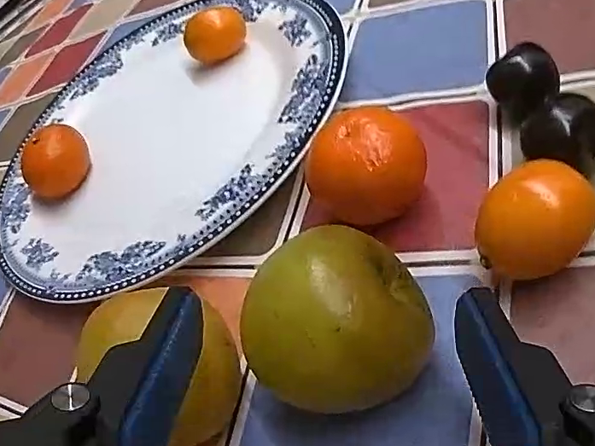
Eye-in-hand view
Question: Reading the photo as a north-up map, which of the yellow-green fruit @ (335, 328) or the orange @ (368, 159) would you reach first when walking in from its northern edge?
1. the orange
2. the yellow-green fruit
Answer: 1. the orange

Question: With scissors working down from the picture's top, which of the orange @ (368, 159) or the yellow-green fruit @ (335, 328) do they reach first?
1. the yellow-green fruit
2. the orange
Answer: 2. the orange

